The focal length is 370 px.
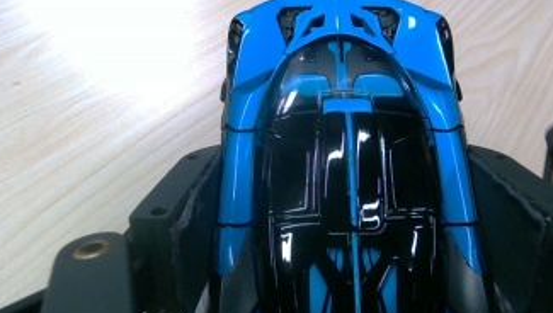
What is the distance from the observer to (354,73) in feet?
0.286

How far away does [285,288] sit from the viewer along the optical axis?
7.1cm

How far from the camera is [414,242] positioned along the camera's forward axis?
71 mm

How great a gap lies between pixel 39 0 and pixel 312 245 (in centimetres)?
33.4

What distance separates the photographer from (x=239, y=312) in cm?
7.2

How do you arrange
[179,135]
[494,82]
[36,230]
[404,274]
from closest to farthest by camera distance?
[404,274]
[36,230]
[179,135]
[494,82]

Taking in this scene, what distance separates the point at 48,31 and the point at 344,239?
0.987 ft

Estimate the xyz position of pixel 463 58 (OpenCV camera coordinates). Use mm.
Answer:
(144, -75, 270)

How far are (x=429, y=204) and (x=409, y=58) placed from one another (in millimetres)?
39

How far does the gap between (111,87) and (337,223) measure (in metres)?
0.227

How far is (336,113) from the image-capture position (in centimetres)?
7.8

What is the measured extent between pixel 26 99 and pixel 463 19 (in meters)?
0.331

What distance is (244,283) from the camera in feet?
0.245

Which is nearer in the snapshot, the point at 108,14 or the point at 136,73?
the point at 136,73

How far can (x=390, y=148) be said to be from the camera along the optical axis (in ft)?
0.252

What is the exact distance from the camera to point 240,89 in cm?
8.9

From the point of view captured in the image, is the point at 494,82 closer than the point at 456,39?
Yes

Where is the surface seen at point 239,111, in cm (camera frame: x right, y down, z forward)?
(-0.9, -1.1, 8.8)

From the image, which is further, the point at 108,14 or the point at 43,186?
the point at 108,14

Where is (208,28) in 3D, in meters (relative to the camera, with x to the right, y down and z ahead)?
(-0.052, -0.100, 0.288)

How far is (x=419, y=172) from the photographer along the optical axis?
7.6 cm

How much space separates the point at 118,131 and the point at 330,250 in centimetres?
19.8

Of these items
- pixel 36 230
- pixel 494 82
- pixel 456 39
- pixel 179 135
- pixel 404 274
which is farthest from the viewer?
pixel 456 39
